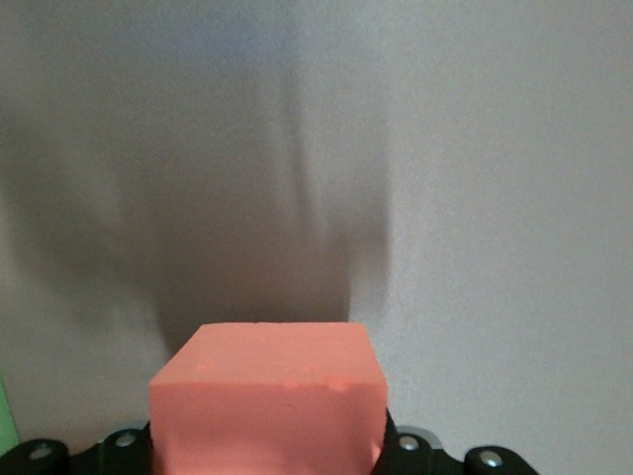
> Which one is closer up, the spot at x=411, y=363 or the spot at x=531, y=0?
spot at x=531, y=0
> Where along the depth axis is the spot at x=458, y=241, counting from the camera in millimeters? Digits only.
176
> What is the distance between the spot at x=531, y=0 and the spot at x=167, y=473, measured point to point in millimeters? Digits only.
191
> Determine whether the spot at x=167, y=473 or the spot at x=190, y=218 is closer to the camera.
spot at x=167, y=473
